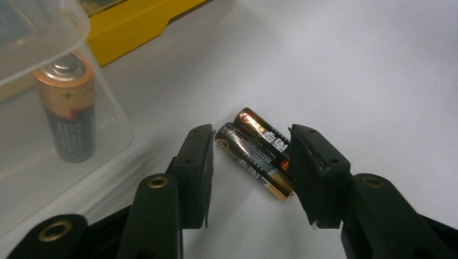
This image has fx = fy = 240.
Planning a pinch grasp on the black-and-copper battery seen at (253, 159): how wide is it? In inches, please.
0.5 inches
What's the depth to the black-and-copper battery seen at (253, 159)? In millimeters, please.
120 millimeters
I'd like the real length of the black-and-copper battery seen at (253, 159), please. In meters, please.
0.048 meters
